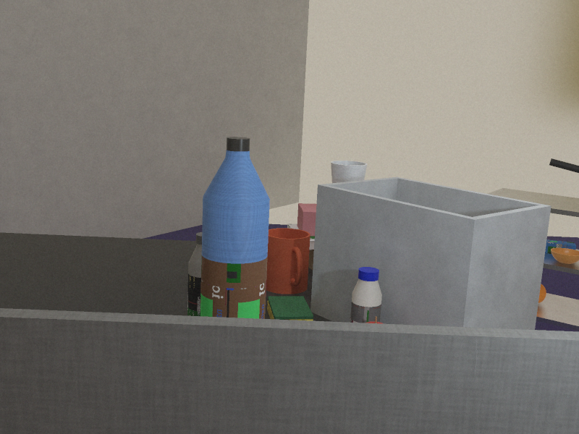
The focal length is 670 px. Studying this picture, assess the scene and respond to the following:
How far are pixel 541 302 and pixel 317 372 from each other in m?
1.89

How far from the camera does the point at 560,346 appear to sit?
563mm

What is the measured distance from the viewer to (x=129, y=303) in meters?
1.14

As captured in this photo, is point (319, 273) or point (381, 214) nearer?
point (381, 214)

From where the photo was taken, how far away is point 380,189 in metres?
1.18

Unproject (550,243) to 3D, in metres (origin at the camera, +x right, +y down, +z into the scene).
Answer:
(0.860, 0.087, 2.201)

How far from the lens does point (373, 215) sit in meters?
1.01

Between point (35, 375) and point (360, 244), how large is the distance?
580 mm

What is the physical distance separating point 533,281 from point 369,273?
10.32 inches

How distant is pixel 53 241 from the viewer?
1.50 meters

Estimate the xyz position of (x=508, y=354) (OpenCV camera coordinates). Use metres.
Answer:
(0.185, 0.116, 0.564)

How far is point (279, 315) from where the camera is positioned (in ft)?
3.42

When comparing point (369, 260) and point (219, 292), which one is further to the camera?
point (369, 260)

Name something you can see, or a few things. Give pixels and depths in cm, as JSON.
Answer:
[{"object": "mug", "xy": [287, 260], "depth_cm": 121.2}, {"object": "bottle", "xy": [234, 238], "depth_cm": 84.6}, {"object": "sponge", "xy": [289, 308], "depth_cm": 107.8}]

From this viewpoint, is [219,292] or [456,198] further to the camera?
[456,198]

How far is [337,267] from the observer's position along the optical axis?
1079 millimetres

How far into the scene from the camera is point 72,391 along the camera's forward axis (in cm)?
56.7

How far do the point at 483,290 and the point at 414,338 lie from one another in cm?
39.8
